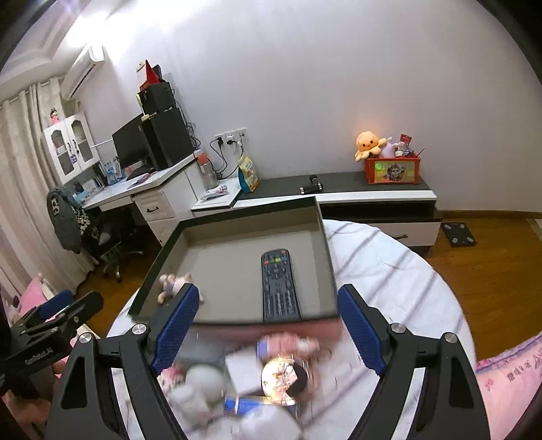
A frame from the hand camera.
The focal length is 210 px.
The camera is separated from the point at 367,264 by 11 in.
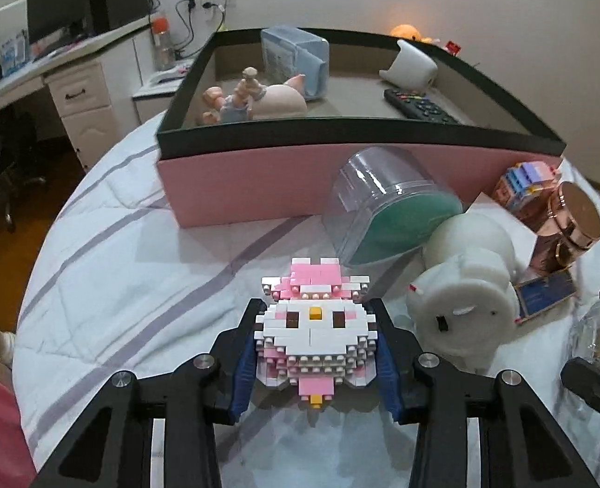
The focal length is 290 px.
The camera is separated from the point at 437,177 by 6 in.
